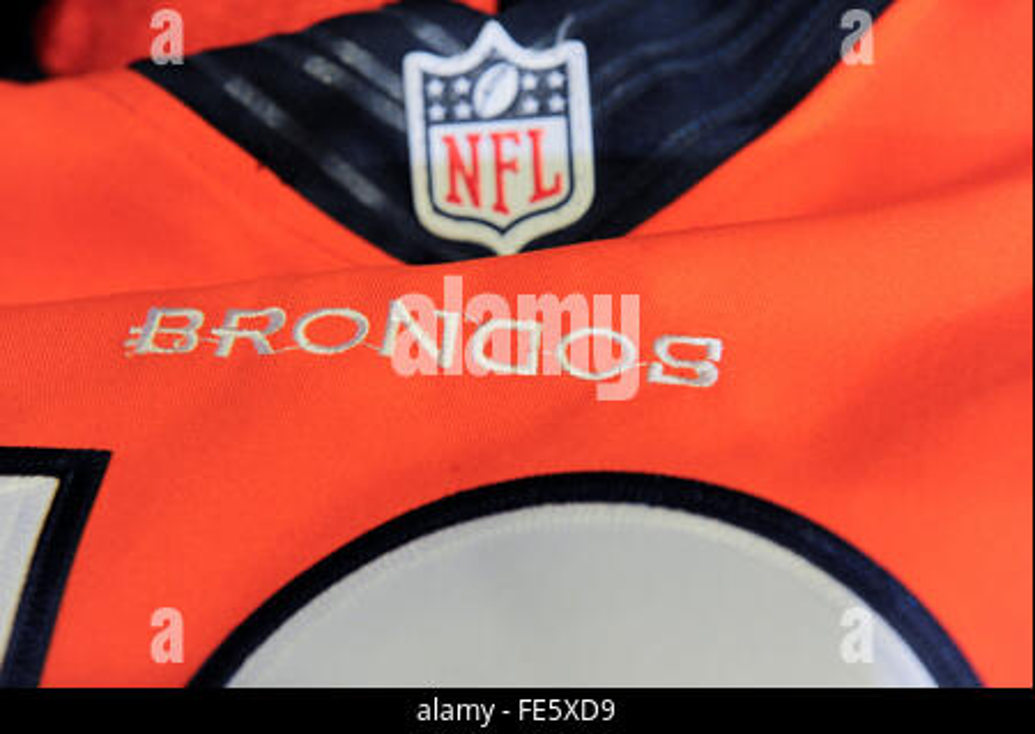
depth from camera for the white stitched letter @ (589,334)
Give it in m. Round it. Approximately 0.28 metres.
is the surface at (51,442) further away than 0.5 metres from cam No.
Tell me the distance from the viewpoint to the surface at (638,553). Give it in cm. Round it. Approximately 25 centimetres.
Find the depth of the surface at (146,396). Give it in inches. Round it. Approximately 11 inches.
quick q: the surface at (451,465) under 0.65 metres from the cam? Yes.
